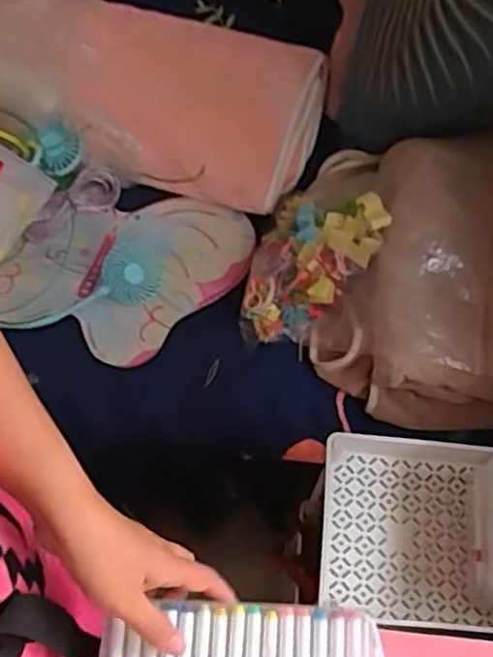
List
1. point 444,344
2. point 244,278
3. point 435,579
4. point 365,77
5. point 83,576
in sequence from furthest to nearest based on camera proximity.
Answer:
point 365,77
point 244,278
point 444,344
point 435,579
point 83,576

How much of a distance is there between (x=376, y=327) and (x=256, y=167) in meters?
0.32

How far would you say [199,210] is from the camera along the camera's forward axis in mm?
1000

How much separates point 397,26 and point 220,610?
78.8cm

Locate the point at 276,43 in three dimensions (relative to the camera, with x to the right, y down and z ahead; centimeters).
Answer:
(4.7, -40.5, 107.1)

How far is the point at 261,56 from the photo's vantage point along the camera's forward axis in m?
1.06

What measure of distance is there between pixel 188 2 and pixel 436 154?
0.60m

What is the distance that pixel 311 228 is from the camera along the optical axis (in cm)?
89.8

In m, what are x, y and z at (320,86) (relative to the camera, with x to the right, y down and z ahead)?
(0.110, -0.343, 1.062)

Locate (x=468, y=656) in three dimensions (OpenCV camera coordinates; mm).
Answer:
(171, 252, 497)

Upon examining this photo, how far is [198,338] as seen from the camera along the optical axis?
35.40 inches

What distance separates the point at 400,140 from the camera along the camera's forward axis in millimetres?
959

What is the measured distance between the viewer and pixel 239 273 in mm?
956

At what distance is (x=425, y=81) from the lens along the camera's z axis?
2.983 ft

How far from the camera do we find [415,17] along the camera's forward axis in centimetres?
91.1

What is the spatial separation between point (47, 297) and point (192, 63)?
1.310 ft

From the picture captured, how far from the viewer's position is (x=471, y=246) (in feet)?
2.75

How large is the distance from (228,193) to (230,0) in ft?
1.36

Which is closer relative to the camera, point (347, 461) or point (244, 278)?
point (347, 461)

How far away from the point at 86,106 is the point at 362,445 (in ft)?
1.85

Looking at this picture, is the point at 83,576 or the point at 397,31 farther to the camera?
the point at 397,31

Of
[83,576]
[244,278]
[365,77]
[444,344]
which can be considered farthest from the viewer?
[365,77]

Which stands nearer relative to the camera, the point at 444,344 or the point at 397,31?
the point at 444,344
